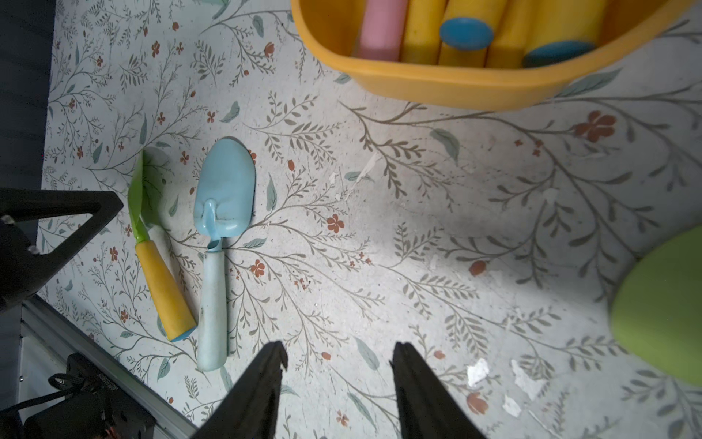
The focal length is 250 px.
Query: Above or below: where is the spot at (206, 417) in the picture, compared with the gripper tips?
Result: below
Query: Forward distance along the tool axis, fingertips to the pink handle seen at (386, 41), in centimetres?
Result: 10.9 cm
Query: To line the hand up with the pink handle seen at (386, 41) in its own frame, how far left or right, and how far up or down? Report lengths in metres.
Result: right 0.026 m; up 0.108 m
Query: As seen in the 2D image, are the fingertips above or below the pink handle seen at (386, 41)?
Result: below
